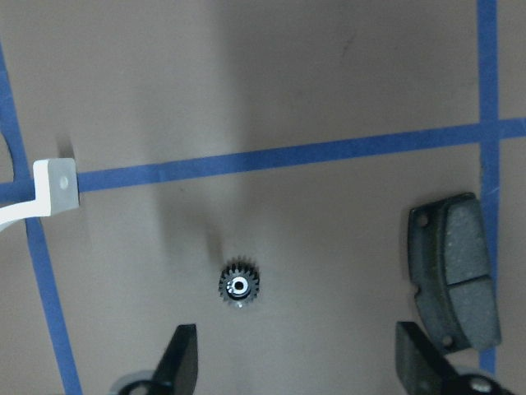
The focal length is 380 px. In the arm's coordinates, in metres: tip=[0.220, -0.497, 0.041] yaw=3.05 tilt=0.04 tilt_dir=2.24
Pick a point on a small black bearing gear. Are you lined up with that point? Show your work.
Small black bearing gear: at (240, 277)
Where the gripper would land: (285, 290)
Gap right in the picture ~ -0.024 m
Gap up in the picture ~ 0.011 m
Picture right, in the arm's axes = (cos(yaw), sin(yaw)) = (cos(3.05), sin(3.05)) = (-0.996, 0.091)
Picture up, in the arm's axes = (-sin(yaw), cos(yaw)) = (-0.091, -0.996)
Move = gap right * picture right + gap up * picture up = -0.024 * (-0.996, 0.091) + 0.011 * (-0.091, -0.996) = (0.023, -0.013) m
New position = tip + move = (0.220, -0.497) + (0.023, -0.013) = (0.243, -0.510) m
Distance to move = sqrt(0.023**2 + (-0.013)**2) = 0.026 m
Lined up (within 0.02 m)? 0.026 >= 0.02, so no
